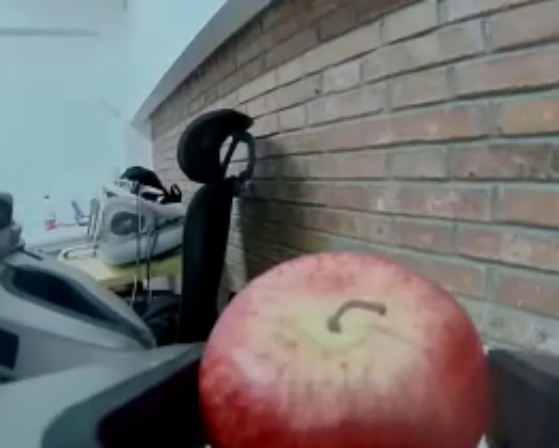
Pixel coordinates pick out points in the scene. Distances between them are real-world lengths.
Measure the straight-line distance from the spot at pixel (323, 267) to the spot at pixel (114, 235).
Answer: 1.092 m
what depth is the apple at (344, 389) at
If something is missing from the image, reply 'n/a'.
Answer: 0.059 m
